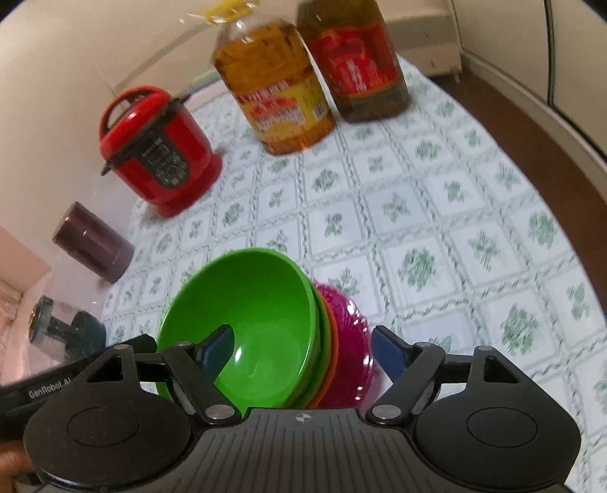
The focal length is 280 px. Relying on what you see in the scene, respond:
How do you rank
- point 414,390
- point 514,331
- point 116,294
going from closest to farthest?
point 414,390 < point 514,331 < point 116,294

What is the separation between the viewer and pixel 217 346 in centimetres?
11.3

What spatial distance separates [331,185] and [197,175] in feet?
1.021

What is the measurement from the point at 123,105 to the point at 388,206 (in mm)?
644

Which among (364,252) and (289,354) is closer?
(289,354)

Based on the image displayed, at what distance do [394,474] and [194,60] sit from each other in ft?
6.548

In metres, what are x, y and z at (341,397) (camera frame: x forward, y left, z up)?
(0.219, -0.033, -0.114)

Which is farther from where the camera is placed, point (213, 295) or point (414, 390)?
point (213, 295)

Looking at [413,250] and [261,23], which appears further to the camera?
[261,23]

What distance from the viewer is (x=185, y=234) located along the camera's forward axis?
0.533 m

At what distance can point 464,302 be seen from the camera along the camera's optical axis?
261 mm

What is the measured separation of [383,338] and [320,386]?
0.091 metres

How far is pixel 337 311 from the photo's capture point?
0.862ft

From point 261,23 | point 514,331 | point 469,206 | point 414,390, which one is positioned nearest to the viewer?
point 414,390

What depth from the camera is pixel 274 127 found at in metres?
0.507

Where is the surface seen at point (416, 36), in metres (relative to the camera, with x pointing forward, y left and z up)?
(1.099, -0.634, 1.246)

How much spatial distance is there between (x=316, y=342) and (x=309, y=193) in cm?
31.8

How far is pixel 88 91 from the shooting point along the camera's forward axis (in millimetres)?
1206

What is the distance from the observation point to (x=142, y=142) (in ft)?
1.476

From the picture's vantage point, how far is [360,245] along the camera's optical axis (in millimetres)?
354

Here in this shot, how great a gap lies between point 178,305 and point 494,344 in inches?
12.02

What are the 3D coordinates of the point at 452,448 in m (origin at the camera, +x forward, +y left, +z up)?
(0.042, -0.030, -0.037)

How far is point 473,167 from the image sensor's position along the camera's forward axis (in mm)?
347
